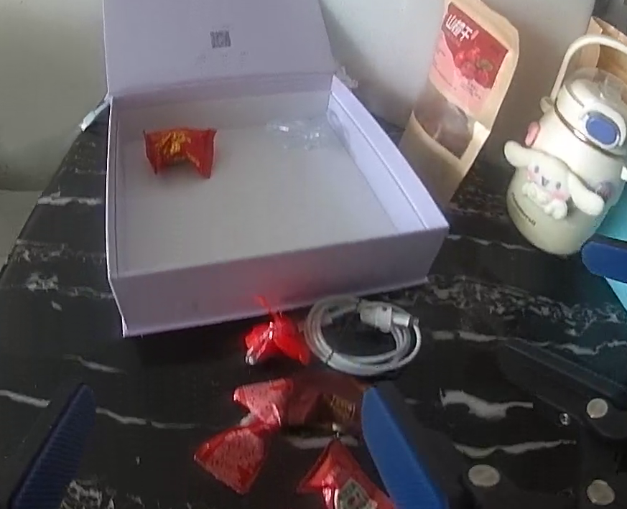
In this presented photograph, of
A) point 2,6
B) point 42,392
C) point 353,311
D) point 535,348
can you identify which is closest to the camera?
point 535,348

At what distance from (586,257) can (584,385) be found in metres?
0.09

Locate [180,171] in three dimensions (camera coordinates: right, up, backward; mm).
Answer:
(-116, 75, -374)

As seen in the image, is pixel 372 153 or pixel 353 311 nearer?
pixel 353 311

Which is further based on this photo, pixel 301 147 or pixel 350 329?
pixel 301 147

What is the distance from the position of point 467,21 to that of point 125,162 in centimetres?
33.2

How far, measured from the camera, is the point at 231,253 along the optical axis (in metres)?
0.32

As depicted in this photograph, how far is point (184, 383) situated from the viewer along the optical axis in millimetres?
252

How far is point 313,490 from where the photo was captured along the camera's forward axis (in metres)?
0.22

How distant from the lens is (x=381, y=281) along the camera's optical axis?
0.31 metres

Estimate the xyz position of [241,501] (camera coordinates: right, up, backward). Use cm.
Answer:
(-3.4, -13.4, -21.1)

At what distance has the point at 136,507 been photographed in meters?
0.20

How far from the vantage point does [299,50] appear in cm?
40.7

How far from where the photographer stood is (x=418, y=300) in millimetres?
320

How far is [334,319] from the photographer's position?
0.954 feet

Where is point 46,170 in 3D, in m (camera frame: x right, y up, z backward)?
(-0.553, 0.183, -0.791)

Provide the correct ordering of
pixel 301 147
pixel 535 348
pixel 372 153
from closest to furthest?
pixel 535 348
pixel 372 153
pixel 301 147

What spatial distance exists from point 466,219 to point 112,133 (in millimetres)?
317

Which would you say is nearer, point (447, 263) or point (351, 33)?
point (447, 263)

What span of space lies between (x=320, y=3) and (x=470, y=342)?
368 millimetres

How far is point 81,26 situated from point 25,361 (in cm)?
59.2

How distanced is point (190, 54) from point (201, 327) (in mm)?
261

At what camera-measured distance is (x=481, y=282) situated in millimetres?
341
